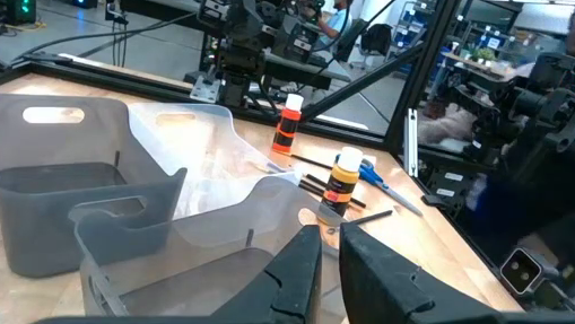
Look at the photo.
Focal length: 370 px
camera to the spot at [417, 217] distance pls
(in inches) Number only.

23.0

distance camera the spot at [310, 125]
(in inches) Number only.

33.3

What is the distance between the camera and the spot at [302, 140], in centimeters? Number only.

77.8

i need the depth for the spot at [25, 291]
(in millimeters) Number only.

281

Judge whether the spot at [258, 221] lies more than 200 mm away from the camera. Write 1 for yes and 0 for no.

1

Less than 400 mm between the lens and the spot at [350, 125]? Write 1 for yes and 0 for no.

0

